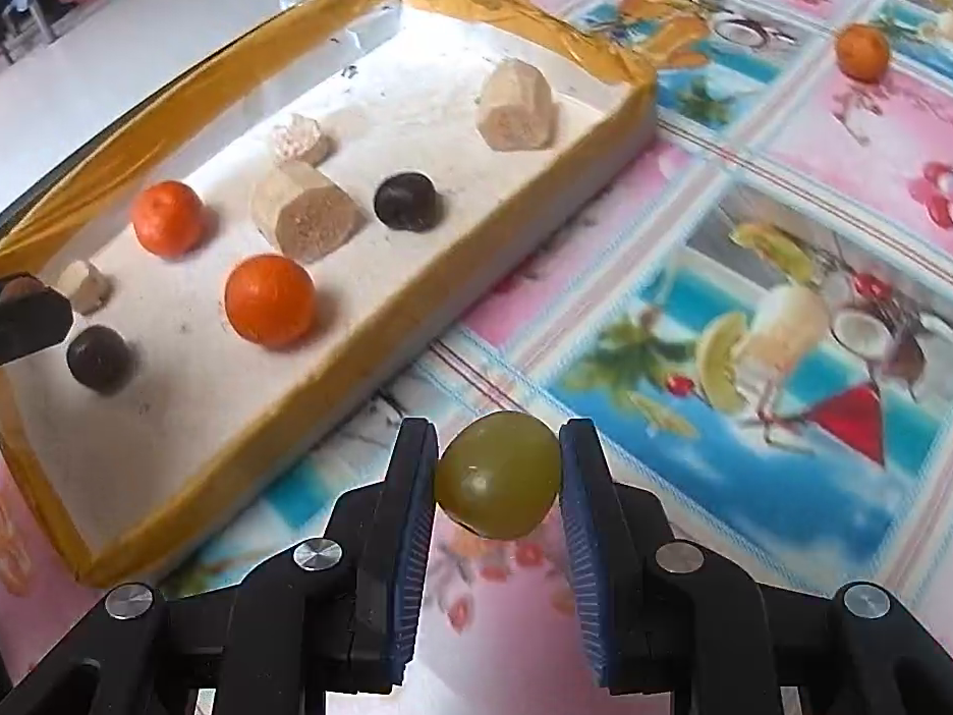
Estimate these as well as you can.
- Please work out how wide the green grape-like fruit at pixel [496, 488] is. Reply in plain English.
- The width of the green grape-like fruit at pixel [496, 488] is 2.3 cm.
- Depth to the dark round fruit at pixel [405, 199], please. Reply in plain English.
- The distance between the lens and the dark round fruit at pixel [405, 199] is 24.7 cm.
